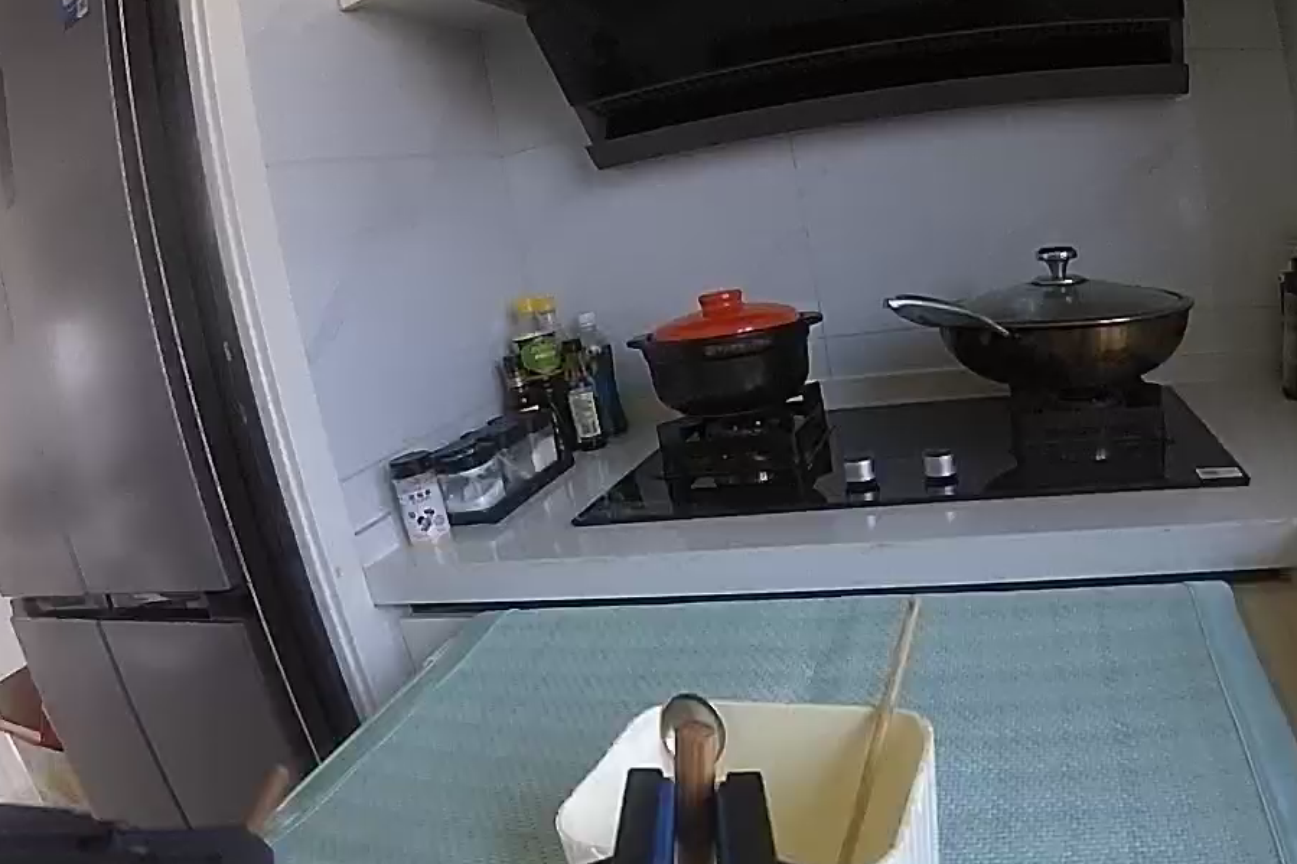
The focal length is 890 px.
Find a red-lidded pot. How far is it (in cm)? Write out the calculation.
Pixel: (730, 356)
Edge pixels: (648, 366), (807, 335)
Span in pixels = √((807 − 648)² + (366 − 335)²) = 162 px
Actual span ≈ 20.0 cm
Depth = focal length × actual span ÷ span in pixels = 890 × 20.0 ÷ 162 = 109.9 cm
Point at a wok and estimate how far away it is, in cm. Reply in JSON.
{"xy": [1059, 331], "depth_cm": 84.6}
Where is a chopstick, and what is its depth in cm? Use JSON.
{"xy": [850, 832], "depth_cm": 42.6}
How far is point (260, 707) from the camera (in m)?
1.12
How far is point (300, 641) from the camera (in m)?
1.02
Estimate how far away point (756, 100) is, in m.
1.13
